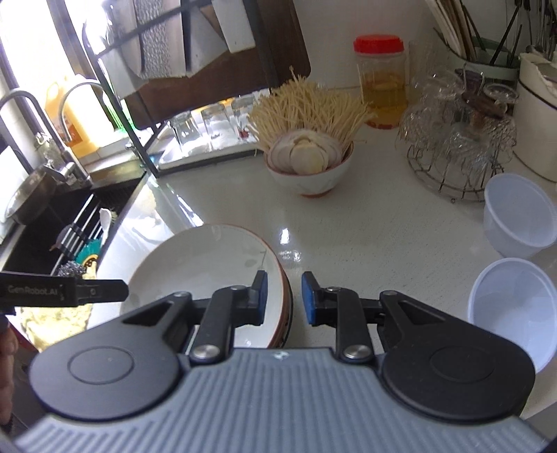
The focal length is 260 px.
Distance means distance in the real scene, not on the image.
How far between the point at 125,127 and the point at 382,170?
46.2cm

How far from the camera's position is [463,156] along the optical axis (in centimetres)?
24.3

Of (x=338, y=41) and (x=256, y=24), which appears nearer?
(x=256, y=24)

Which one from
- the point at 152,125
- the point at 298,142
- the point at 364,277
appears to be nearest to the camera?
the point at 364,277

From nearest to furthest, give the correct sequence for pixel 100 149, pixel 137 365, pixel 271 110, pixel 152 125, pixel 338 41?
pixel 137 365, pixel 271 110, pixel 338 41, pixel 152 125, pixel 100 149

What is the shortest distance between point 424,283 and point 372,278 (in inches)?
2.26

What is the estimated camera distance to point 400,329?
0.202ft

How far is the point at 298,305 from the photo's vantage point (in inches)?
9.96

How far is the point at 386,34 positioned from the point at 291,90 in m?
0.268

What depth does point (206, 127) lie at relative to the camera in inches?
19.28

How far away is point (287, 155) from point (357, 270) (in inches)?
5.91

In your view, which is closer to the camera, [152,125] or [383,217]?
[383,217]

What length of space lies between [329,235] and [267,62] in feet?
0.866

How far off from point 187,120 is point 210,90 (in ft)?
0.265

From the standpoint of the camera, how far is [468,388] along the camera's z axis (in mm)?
34

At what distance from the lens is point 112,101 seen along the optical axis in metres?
0.363

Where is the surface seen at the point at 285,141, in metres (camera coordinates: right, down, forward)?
(0.004, -0.082, 0.283)

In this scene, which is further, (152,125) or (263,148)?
(152,125)

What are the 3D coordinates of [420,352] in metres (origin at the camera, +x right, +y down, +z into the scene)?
(0.034, 0.034, 0.050)

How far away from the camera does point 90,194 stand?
58.4cm

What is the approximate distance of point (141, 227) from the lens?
1.316ft

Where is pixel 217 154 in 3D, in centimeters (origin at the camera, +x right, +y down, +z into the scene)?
(-12.1, -11.3, 46.5)

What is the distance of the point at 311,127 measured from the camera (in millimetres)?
317
